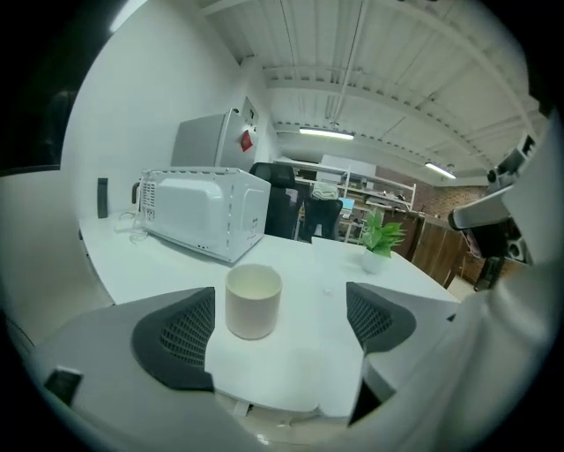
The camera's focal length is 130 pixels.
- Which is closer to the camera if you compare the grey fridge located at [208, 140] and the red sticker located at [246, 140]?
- the grey fridge
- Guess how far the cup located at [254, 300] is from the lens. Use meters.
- ~0.144 m
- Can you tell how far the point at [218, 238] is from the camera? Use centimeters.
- ~32.5 cm
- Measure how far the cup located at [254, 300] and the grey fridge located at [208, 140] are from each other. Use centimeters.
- ~101.5 cm
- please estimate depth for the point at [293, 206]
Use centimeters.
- ~95.2 cm
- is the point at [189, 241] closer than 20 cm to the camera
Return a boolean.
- false
